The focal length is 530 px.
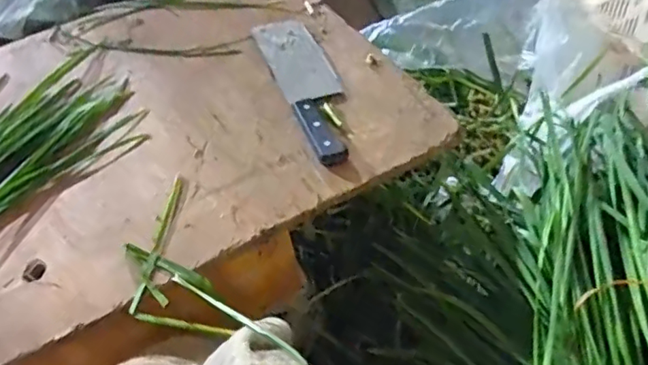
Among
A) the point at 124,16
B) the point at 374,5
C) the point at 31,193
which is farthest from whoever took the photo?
the point at 374,5

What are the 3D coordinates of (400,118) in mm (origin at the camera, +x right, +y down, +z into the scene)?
(85, -71, 591)

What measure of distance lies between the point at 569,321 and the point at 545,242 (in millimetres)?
78

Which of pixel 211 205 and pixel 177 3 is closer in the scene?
pixel 211 205

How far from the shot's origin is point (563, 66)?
66.5 centimetres

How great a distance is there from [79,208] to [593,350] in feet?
1.641

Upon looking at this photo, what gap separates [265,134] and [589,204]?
1.094 ft

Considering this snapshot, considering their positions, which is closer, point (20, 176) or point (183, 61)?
point (20, 176)

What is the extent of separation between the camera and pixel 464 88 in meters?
0.872

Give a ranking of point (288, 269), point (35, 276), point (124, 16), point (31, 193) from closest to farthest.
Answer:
1. point (35, 276)
2. point (31, 193)
3. point (288, 269)
4. point (124, 16)

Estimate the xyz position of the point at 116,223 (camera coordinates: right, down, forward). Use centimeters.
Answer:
(-20.6, 4.1, 52.9)

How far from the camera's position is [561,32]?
2.182 ft

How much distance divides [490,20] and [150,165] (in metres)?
0.556

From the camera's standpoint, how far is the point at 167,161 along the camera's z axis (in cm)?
57.2

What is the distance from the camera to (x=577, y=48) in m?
0.663

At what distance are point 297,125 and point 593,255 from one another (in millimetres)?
316

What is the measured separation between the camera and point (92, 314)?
46.3cm

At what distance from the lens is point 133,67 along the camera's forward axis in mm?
694

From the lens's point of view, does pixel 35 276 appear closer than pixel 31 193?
Yes

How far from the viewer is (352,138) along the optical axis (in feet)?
1.888

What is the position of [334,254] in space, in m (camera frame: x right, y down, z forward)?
(0.014, 0.097, 0.725)

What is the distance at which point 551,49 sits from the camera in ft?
2.205

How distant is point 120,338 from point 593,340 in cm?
41.1
